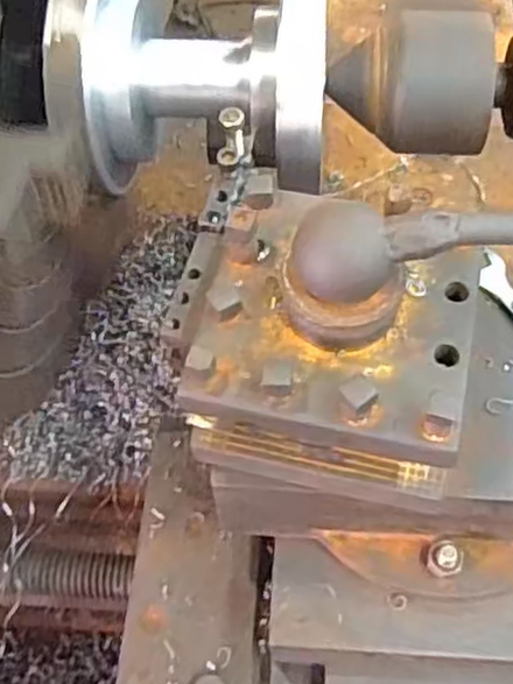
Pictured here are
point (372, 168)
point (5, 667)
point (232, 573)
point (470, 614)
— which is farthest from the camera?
point (5, 667)

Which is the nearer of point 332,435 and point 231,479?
point 332,435

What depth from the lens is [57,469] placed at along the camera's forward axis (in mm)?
789

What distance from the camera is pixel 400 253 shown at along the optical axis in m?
0.370

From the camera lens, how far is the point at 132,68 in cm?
51.3

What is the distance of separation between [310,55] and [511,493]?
281 millimetres

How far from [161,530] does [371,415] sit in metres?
0.269

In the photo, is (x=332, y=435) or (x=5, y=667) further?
(x=5, y=667)

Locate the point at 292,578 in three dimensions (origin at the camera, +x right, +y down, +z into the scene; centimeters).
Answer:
(2.2, 14.4, 52.9)

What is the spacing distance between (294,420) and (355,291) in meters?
0.069

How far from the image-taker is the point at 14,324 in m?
0.568

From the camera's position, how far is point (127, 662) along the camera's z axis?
57.5 centimetres

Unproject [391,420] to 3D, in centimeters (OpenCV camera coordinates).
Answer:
(6.4, 3.6, 39.0)

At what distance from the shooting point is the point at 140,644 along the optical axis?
1.898 ft

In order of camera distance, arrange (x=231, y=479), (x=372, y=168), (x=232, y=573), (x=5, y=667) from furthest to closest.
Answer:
(x=5, y=667), (x=372, y=168), (x=232, y=573), (x=231, y=479)

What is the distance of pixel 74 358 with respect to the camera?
83.7 cm

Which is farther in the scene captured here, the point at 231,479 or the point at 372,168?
the point at 372,168

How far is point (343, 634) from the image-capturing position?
51.7cm

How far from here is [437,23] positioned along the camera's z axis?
1.624ft

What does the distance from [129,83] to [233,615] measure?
36.5 cm

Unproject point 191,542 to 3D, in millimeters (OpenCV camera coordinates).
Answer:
(-46, 140, 606)

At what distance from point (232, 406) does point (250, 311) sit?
50mm

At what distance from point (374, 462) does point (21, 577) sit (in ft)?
1.394
